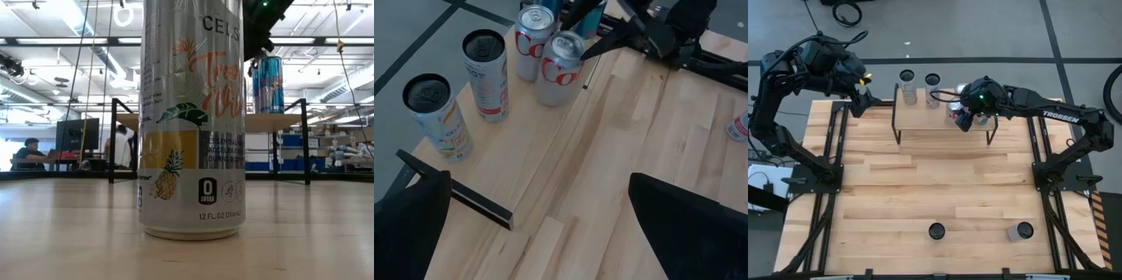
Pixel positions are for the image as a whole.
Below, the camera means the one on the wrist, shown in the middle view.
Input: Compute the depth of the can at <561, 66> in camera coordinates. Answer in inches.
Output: 14.6
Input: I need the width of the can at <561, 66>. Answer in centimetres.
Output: 6.2
